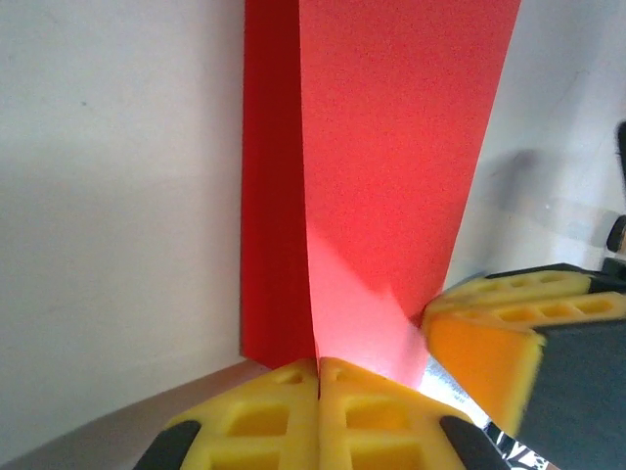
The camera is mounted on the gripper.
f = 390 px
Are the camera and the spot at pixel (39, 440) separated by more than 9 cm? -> no
